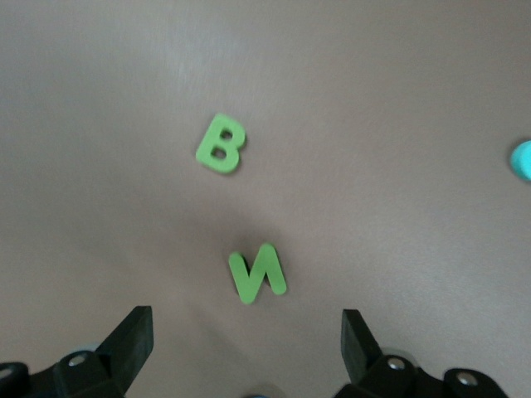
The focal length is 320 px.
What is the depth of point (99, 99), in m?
0.197
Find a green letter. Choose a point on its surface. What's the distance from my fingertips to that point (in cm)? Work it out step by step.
Where the fingertips would meet: at (247, 324), depth: about 16.4 cm
Green letter: at (258, 275), depth: about 19.7 cm
Forward = object depth - fingertip depth = 19.7 - 16.4 = 3.3 cm
Right of the fingertips: about 0.4 cm
Down from the fingertips: about -1.7 cm
Distance = sqrt(forward^2 + right^2 + down^2) = sqrt(3.3^2 + 0.4^2 + (-1.7)^2) = 3.7 cm
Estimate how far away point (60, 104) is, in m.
0.197
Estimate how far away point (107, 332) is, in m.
0.207
